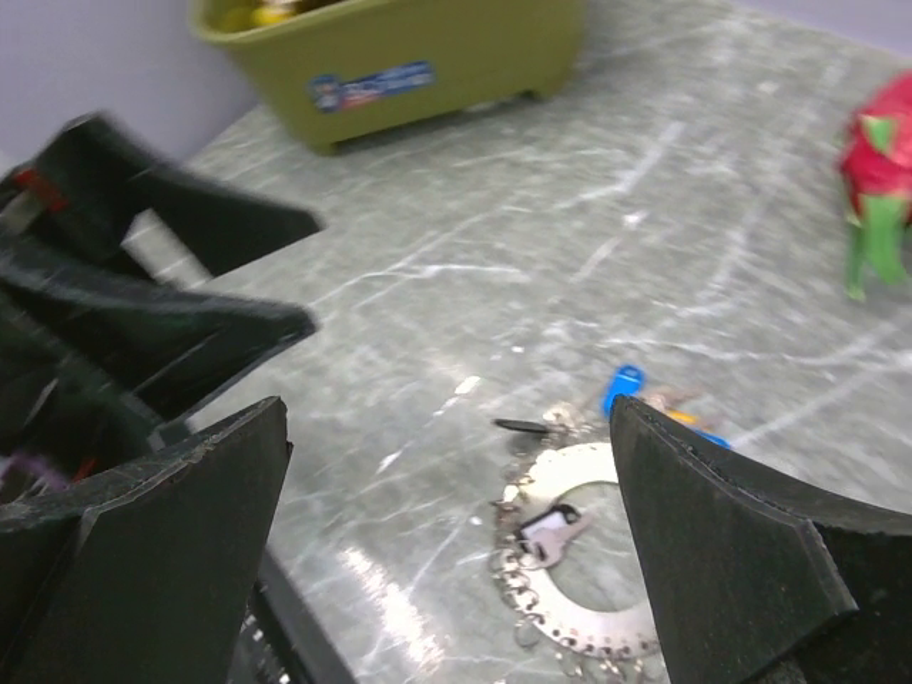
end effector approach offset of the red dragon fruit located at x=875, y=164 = 0.27 m
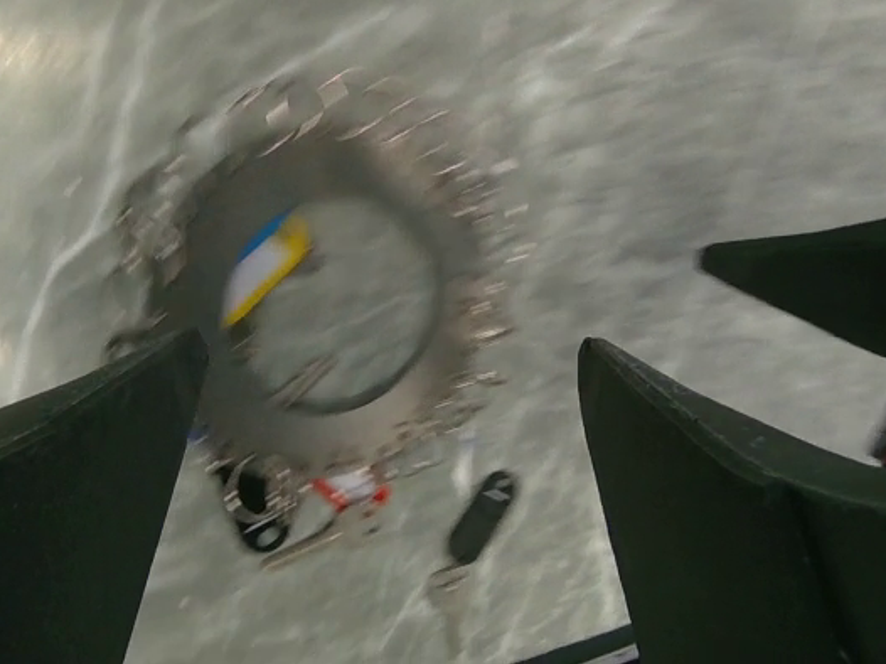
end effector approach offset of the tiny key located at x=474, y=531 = 0.02 m
